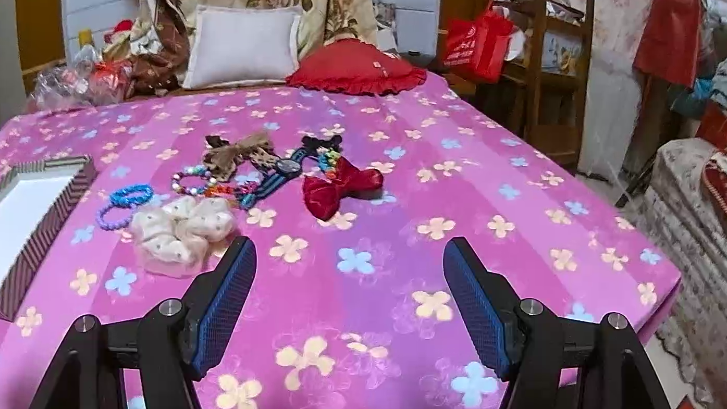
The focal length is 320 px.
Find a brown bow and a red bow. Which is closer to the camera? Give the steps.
Brown bow: pixel (224, 157), depth: about 45.5 cm
Red bow: pixel (322, 195), depth: about 39.8 cm
Depths: 39.8 < 45.5
Answer: red bow
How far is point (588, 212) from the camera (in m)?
0.378
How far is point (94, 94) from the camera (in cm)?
83.5
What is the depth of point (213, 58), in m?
1.019
